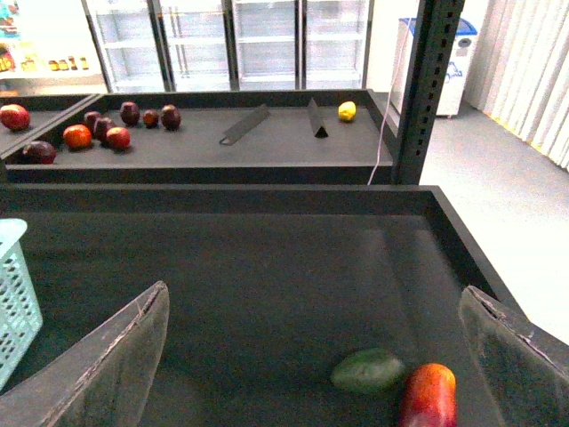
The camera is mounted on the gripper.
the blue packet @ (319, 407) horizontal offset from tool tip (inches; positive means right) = no blue packet visible
red-orange fruit pixel = (428, 395)
